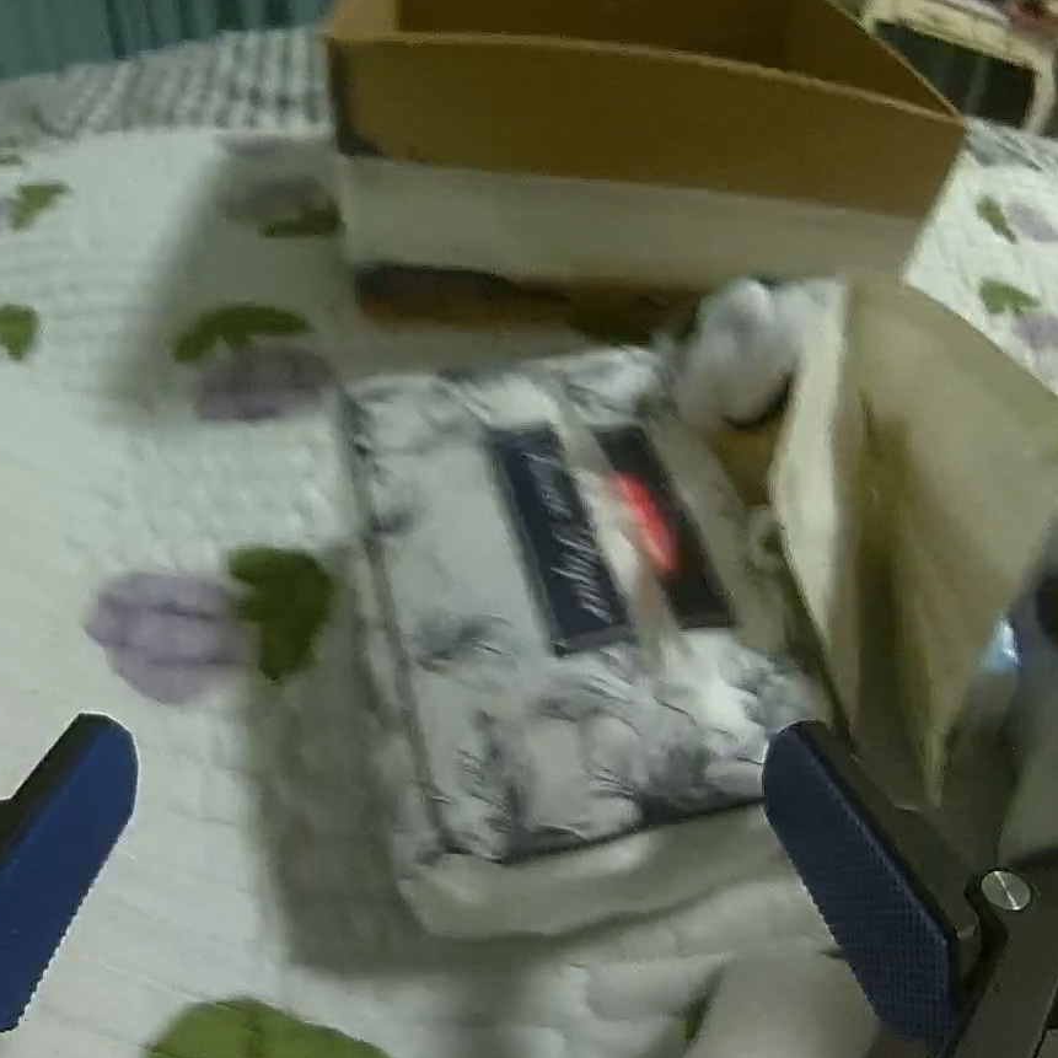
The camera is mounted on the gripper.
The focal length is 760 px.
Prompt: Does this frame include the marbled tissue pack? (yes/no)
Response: yes

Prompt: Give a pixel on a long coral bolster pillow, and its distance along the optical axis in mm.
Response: no long coral bolster pillow in this image

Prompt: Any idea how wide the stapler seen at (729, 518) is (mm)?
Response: not visible

